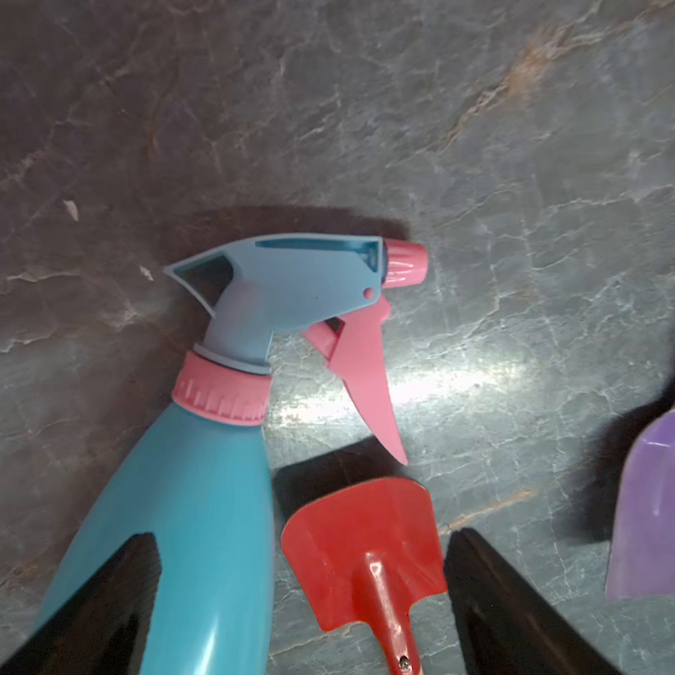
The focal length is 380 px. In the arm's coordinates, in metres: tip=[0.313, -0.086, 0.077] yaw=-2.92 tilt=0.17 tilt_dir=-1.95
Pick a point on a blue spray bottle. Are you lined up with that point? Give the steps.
Blue spray bottle: at (204, 513)
Spot straight below the gripper: (287, 410)
Offset right in the picture ≈ -0.027 m
Offset up in the picture ≈ -0.003 m
Picture right, in the arm's axes = (cos(yaw), sin(yaw)) = (cos(-2.92), sin(-2.92)) = (-0.976, -0.220)
Picture up, in the arm's axes = (-sin(yaw), cos(yaw)) = (0.220, -0.976)
Move = offset right × picture right + offset up × picture up = -0.027 × (-0.976, -0.220) + (-0.003) × (0.220, -0.976) = (0.026, 0.009) m
New position = tip + move = (0.313, -0.086) + (0.026, 0.009) = (0.339, -0.077) m
Distance to move = √(0.026² + 0.009²) = 0.028 m
Lined up (within 0.02 m)? 0.028 ≥ 0.02, so no
